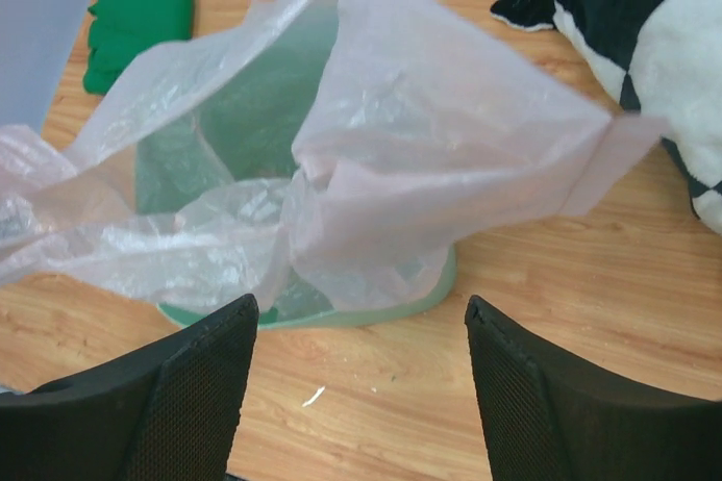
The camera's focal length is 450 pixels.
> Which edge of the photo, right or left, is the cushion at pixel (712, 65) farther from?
Left
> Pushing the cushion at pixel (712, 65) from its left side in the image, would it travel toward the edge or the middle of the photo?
The edge
